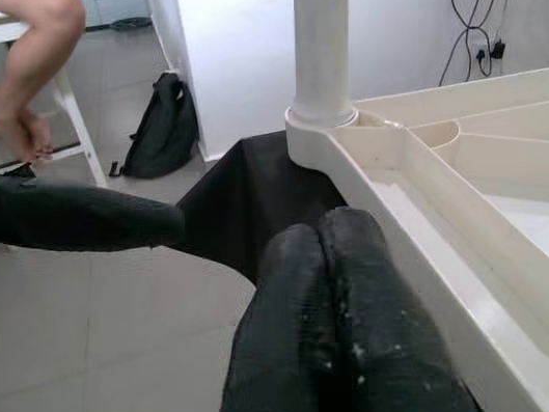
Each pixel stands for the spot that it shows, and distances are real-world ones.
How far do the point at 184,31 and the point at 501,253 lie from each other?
1.23 meters

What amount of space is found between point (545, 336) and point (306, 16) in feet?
0.66

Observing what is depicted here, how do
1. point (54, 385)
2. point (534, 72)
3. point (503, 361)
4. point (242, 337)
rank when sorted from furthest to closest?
point (54, 385) > point (534, 72) > point (503, 361) > point (242, 337)

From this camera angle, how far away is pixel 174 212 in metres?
0.17

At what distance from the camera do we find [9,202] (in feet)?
0.50

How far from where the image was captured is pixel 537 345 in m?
0.17

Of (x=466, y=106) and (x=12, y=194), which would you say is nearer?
(x=12, y=194)

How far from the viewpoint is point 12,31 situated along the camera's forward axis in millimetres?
1126

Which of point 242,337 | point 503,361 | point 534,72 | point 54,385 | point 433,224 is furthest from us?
point 54,385

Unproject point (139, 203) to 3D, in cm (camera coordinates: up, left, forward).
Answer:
(0.1, 5.2, 16.4)

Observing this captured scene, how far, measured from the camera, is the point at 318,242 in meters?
0.08

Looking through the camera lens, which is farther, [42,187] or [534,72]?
[534,72]

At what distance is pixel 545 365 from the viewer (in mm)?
162

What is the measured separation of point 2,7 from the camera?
3.532ft

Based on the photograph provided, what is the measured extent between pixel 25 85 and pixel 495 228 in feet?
4.43

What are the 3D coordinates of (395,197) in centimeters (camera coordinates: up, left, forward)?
(0.5, -7.1, 24.9)

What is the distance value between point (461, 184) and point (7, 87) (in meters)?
1.36

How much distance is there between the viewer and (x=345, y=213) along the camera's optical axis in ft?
0.30

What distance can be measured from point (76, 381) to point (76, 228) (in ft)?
3.00

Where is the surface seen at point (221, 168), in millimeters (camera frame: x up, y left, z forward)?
(32, 44, 354)

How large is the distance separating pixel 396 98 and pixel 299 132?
0.08 metres

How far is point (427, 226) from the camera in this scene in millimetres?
227

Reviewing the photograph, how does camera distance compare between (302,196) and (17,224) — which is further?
(302,196)
